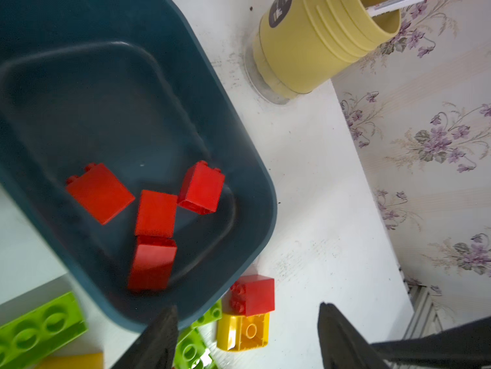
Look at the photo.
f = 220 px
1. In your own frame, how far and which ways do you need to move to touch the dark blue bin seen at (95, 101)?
left 14.0 centimeters, up 6.8 centimeters, forward 15.4 centimeters
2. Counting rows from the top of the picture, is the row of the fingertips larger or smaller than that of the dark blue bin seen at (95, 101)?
larger
